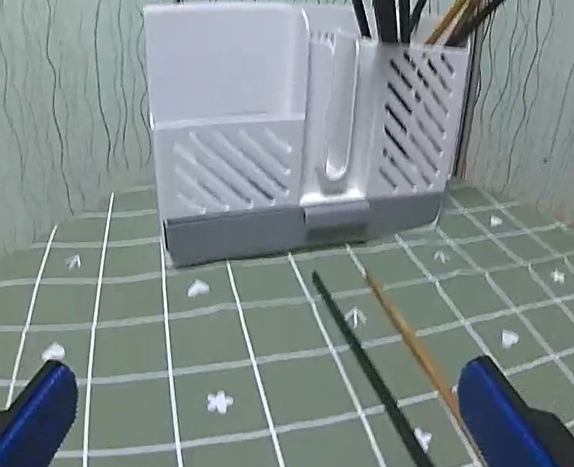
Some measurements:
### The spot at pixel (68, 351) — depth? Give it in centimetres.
25.7 centimetres

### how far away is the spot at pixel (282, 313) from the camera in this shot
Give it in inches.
11.8 inches

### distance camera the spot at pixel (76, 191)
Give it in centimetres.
75.5 centimetres

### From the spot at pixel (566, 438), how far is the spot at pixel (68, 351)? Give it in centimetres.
26.7 centimetres

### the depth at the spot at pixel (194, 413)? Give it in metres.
0.227 metres

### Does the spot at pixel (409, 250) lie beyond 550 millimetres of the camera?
no

